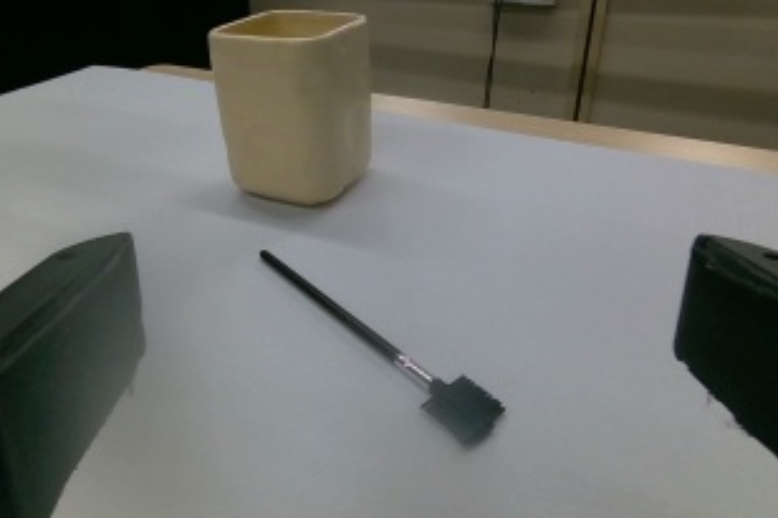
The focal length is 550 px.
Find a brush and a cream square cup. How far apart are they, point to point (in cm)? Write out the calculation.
Brush: at (460, 405), depth ~ 21.4 cm
Cream square cup: at (289, 56), depth ~ 30.6 cm
Difference across the image ~ 18.1 cm
Depth difference = 30.6 - 21.4 = 9.2 cm
Straight-line distance = sqrt(difference across the image**2 + depth difference**2) = sqrt(18.1**2 + 9.2**2) = 20.3 cm
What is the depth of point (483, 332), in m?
0.253
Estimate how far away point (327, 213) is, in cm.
35.5
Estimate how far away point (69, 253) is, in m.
0.076
